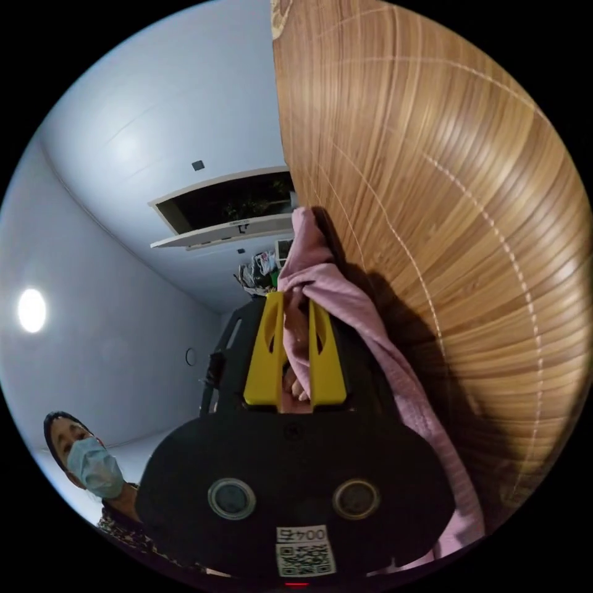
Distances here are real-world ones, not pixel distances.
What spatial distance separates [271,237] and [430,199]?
2.500m

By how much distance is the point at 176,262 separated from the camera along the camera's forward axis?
2.527m

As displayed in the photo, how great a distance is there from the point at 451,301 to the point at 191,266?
11.012 feet

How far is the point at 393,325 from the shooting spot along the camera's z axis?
16.5 centimetres

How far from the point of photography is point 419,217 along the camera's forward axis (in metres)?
0.106

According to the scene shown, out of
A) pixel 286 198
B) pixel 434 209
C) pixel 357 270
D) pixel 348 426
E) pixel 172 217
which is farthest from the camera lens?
pixel 286 198

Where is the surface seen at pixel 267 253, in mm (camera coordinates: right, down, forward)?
(-477, -727, 2518)

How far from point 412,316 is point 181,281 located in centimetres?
392.5

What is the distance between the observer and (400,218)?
0.425 ft

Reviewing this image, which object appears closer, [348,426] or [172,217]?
[348,426]

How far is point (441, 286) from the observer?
98 mm

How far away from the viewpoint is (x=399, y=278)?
5.86 inches

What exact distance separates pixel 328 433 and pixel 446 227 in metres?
0.131

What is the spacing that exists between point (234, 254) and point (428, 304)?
2.841 meters

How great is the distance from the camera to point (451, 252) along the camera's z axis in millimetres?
84

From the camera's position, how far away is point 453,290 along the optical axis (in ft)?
0.285

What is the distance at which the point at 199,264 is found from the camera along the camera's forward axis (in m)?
2.673

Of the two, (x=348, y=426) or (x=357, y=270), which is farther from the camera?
(x=357, y=270)

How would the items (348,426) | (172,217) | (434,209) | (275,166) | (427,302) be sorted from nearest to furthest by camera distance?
(348,426) → (434,209) → (427,302) → (275,166) → (172,217)

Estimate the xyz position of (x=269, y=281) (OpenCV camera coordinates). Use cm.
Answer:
(-46.9, -31.5, 267.8)

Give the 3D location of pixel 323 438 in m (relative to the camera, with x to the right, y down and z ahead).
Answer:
(0.008, 0.042, 0.043)

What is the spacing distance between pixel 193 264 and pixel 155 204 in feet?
4.401
